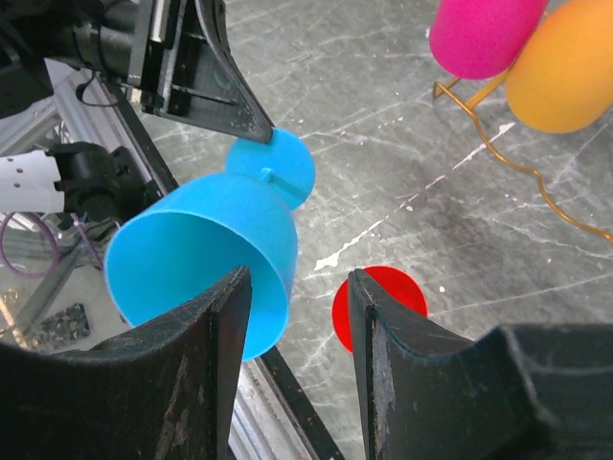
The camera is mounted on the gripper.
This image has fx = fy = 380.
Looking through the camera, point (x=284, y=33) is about 592 mm away.
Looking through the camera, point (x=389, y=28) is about 554 mm away.
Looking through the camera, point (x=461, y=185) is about 493 mm away.
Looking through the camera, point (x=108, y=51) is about 282 mm away.
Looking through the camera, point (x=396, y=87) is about 536 mm away.
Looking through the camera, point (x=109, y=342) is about 79 mm away.
